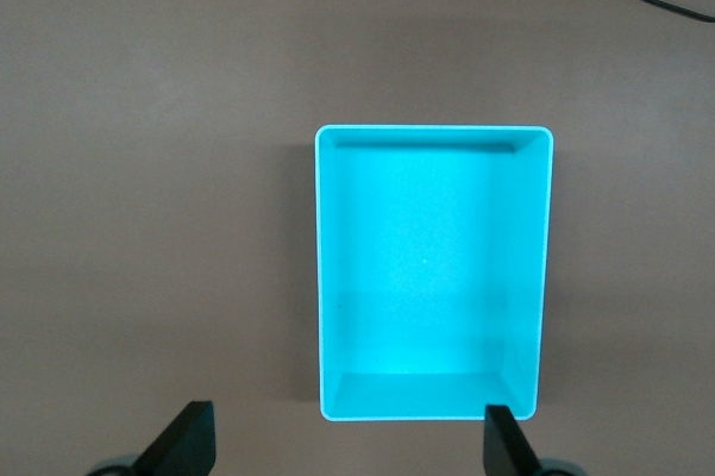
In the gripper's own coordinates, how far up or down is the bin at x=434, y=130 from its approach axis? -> 14.1 centimetres up.
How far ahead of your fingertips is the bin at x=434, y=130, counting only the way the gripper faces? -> 31.4 centimetres.
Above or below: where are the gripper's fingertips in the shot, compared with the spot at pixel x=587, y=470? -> Above.
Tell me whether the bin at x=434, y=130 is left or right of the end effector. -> Right.
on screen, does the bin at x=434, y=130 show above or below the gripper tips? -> Above.
